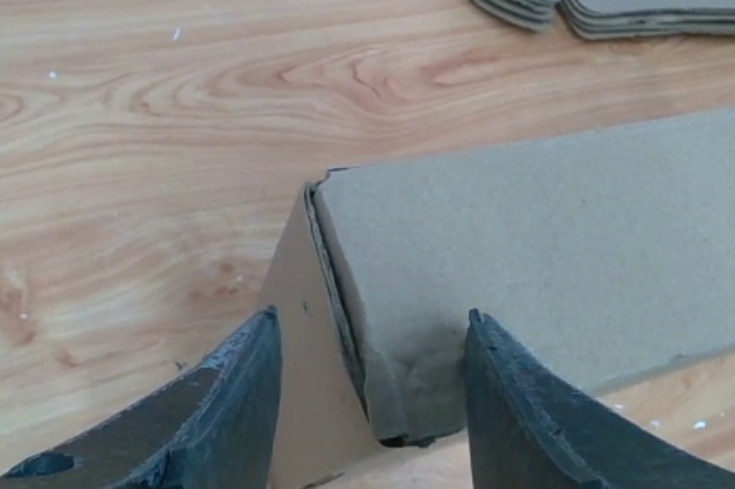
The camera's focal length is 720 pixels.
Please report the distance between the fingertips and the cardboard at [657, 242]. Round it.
I estimate 7 cm.
